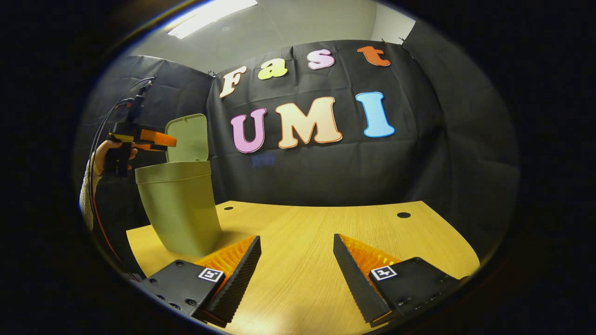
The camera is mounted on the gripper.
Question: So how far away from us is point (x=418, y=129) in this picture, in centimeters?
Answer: About 57 centimeters.

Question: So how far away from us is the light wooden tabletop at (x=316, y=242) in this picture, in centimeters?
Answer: About 40 centimeters.

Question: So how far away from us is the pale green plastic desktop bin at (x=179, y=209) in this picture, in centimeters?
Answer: About 27 centimeters.

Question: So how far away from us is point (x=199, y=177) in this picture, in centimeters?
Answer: About 34 centimeters.

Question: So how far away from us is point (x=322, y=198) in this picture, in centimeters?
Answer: About 82 centimeters.

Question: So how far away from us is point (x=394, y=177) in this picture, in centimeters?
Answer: About 67 centimeters.

